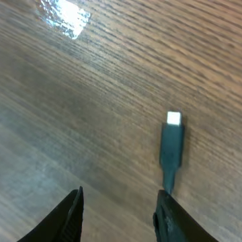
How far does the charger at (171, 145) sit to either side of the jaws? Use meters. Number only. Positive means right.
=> 0.028
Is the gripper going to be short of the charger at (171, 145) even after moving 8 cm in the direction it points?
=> No
